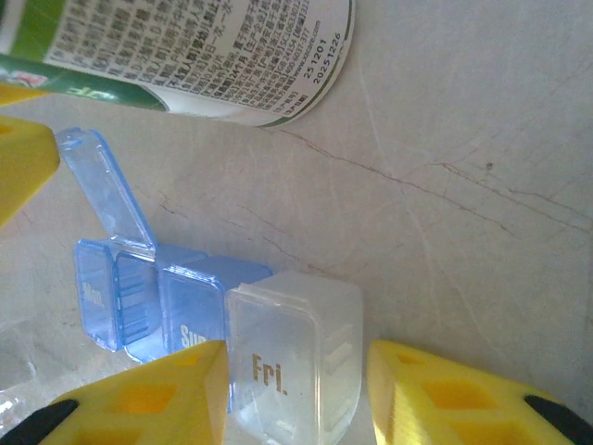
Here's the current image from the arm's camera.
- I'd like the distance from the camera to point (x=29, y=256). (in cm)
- Looking through the camera, point (x=29, y=256) is about 23.6 centimeters away.
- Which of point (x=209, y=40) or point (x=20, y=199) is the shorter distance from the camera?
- Looking at point (x=209, y=40) and point (x=20, y=199), the camera sits closer to point (x=209, y=40).
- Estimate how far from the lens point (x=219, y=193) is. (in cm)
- The camera is separated from point (x=219, y=193) by 12.3 centimeters.
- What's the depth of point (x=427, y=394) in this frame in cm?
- The z-distance from the camera to point (x=427, y=394) is 6.5 centimeters.
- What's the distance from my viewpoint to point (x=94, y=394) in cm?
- The camera is separated from point (x=94, y=394) by 6.6 centimeters.
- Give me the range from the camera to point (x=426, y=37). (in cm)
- Point (x=426, y=37) is at a depth of 7.9 centimeters.
